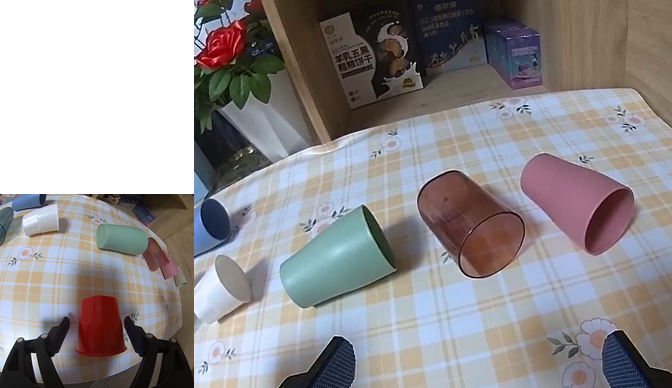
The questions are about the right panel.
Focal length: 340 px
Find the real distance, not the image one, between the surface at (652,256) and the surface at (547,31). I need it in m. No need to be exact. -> approximately 0.45 m
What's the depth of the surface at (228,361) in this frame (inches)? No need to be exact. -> approximately 12 in
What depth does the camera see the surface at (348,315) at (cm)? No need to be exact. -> approximately 31 cm
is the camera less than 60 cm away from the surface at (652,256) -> yes
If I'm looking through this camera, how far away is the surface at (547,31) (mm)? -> approximately 542 mm
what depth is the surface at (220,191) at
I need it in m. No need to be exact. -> approximately 0.60 m
